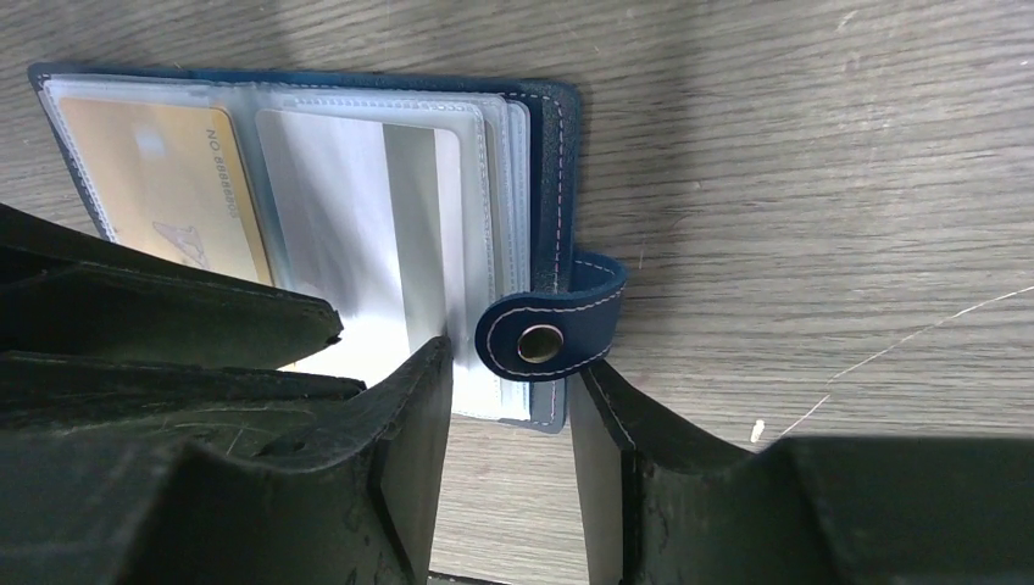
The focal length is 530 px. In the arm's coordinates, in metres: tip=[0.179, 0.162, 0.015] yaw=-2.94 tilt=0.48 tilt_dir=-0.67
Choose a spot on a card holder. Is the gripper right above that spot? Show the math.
Card holder: pixel (544, 322)
Where the gripper would land: (516, 341)
Error right in the image: about 0.017 m
Error up in the image: about 0.030 m
Image right, in the arm's axes = (cos(yaw), sin(yaw)) = (cos(-2.94), sin(-2.94)) = (-0.980, -0.200)
Image up, in the arm's axes = (-sin(yaw), cos(yaw)) = (0.200, -0.980)
Move = error right * image right + error up * image up = 0.017 * (-0.980, -0.200) + 0.030 * (0.200, -0.980) = (-0.011, -0.033) m
Target = tip + move = (0.179, 0.162) + (-0.011, -0.033) = (0.168, 0.129) m
Distance to move = sqrt((-0.011)^2 + (-0.033)^2) = 0.035 m
Lined up (within 0.02 m)? 0.035 >= 0.02, so no
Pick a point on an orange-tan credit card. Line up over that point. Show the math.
Orange-tan credit card: pixel (160, 157)
Where the gripper would land: (516, 341)
Error right in the image: about -0.102 m
Error up in the image: about 0.049 m
Image right, in the arm's axes = (cos(yaw), sin(yaw)) = (cos(-2.94), sin(-2.94)) = (-0.980, -0.200)
Image up, in the arm's axes = (-sin(yaw), cos(yaw)) = (0.200, -0.980)
Move = error right * image right + error up * image up = -0.102 * (-0.980, -0.200) + 0.049 * (0.200, -0.980) = (0.110, -0.028) m
Target = tip + move = (0.179, 0.162) + (0.110, -0.028) = (0.289, 0.134) m
Distance to move = sqrt(0.110^2 + (-0.028)^2) = 0.114 m
Already lined up (within 0.02 m)? 0.114 >= 0.02, so no
